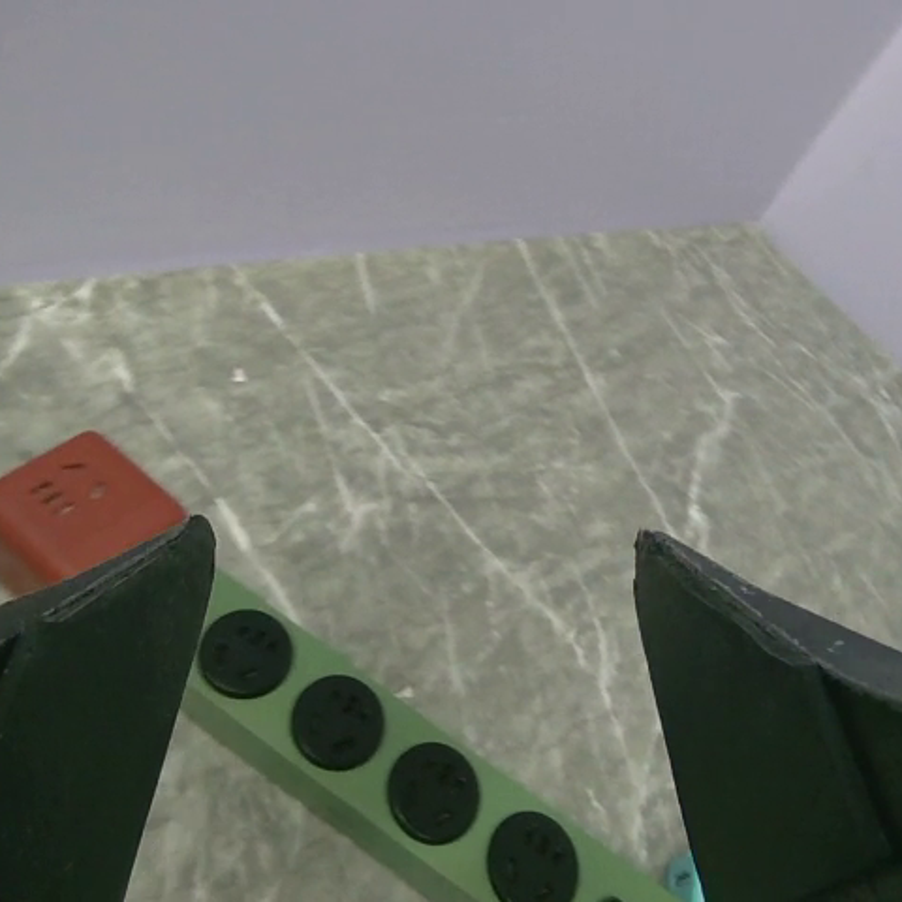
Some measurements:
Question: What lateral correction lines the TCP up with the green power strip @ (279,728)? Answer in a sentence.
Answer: I'd say 0.058 m left.

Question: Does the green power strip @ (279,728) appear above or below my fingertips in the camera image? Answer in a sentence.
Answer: In the camera image, the green power strip @ (279,728) is below the fingertips.

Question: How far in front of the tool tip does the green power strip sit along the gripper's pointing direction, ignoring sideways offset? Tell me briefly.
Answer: The green power strip: 0.014 m.

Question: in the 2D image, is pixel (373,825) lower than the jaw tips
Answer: Yes.

